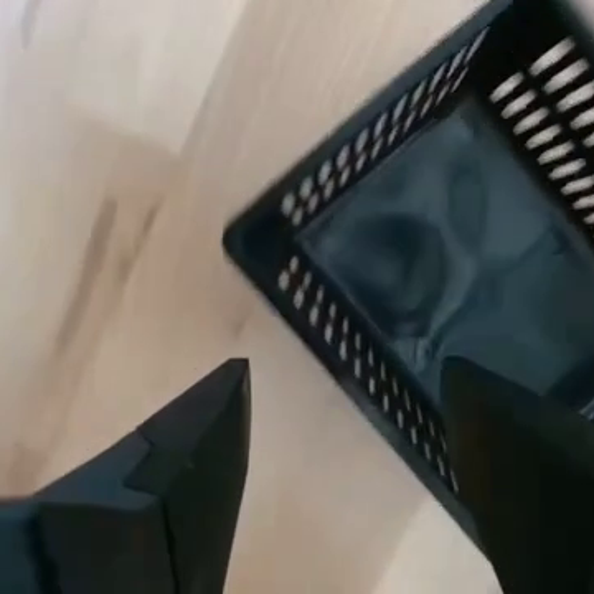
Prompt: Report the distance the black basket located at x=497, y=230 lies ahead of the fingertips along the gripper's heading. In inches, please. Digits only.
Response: 3.7

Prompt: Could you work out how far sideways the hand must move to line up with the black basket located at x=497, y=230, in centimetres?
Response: right by 6.1

